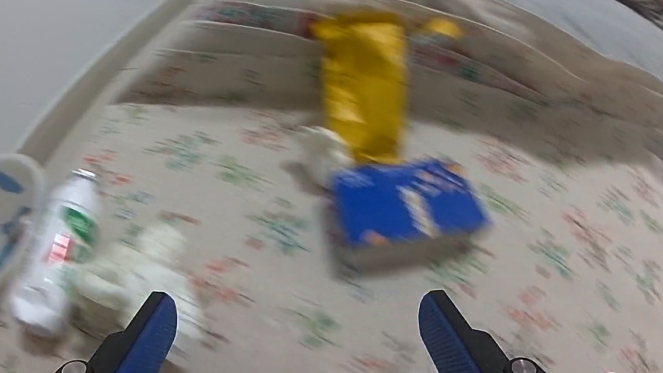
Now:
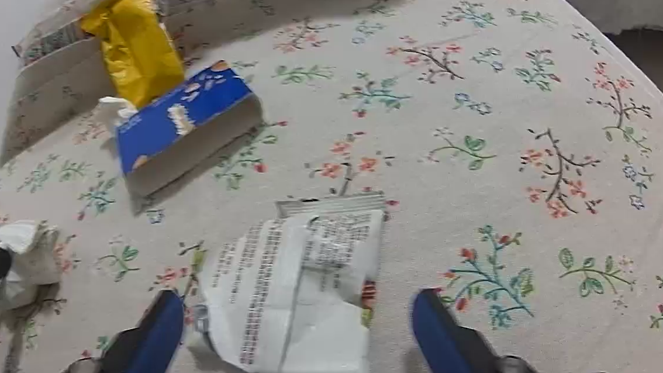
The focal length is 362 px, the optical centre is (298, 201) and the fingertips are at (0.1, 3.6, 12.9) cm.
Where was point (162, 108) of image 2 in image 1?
[393, 182]
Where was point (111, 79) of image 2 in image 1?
[323, 103]
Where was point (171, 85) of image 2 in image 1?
[387, 149]
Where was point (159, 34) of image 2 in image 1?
[397, 92]
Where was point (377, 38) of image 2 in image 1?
[556, 196]
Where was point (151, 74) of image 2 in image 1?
[376, 128]
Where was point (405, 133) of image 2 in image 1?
[566, 304]
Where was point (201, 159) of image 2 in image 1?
[416, 255]
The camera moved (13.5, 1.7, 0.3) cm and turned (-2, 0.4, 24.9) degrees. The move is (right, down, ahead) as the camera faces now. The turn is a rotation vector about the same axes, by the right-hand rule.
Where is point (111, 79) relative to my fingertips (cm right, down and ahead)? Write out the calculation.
Same point in image 1: (323, 103)
Lens distortion: too large to triangulate
Depth by eye ≈ 25.0 cm
Right of the camera ≈ -14.9 cm
Down from the camera ≈ -9.7 cm
From the fingertips = (right, down, depth) − fingertips = (-14.9, -9.7, 25.0) − (0.1, 3.6, 12.9) = (-15.0, -13.3, 12.1) cm
Between the fingers? no
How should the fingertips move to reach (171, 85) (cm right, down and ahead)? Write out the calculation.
Same point in image 1: (387, 149)
Lens distortion: too large to triangulate
Depth by eye ≈ 25.1 cm
Right of the camera ≈ -9.6 cm
Down from the camera ≈ -8.7 cm
From the fingertips = (right, down, depth) − fingertips = (-9.6, -8.7, 25.1) − (0.1, 3.6, 12.9) = (-9.7, -12.3, 12.2) cm
Between the fingers? no
